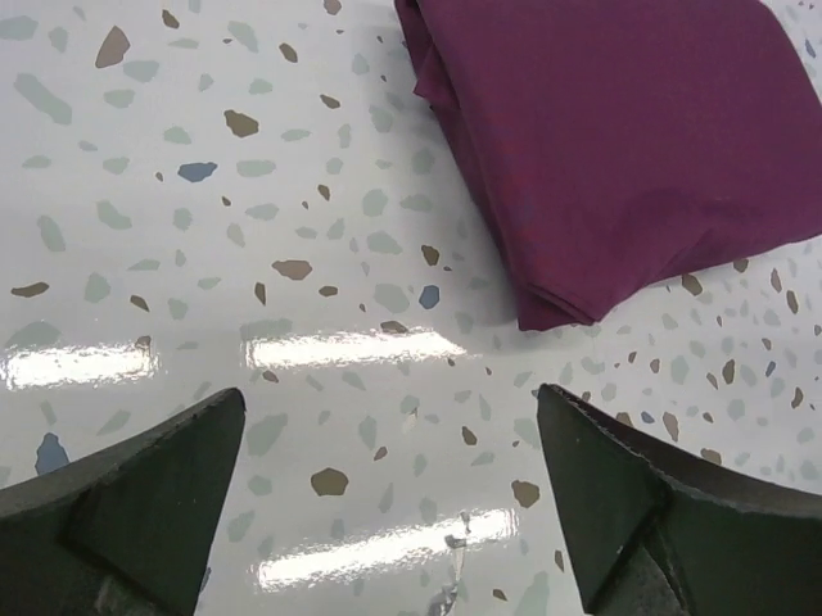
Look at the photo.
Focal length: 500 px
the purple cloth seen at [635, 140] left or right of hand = right
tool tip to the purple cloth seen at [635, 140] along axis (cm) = 19
